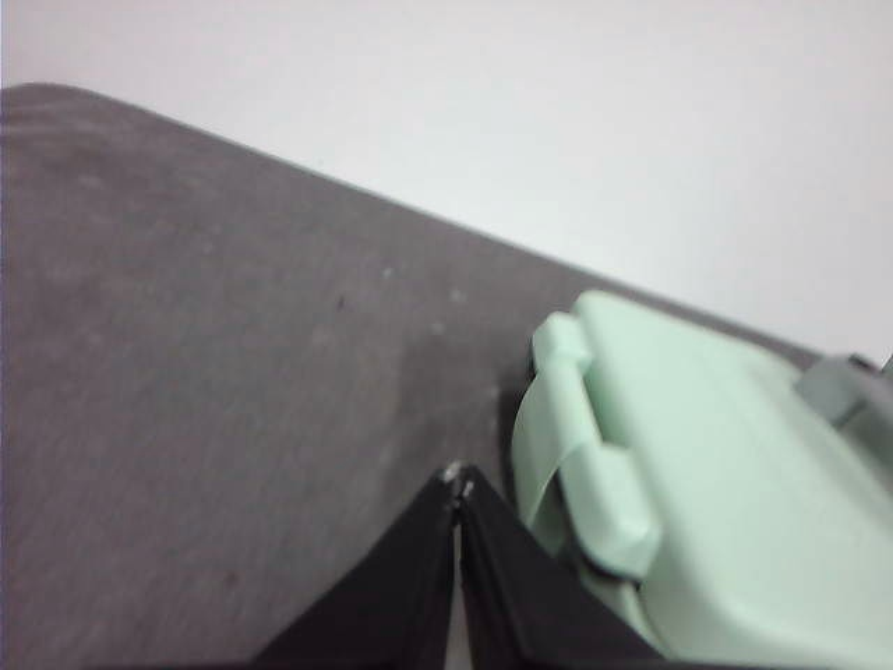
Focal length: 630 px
From this vantage point, how far off is the griddle cover located at (726, 487)? (in mm) Number only.
257
Would lining up on the griddle cover located at (726, 487) mean heading right?
Yes.
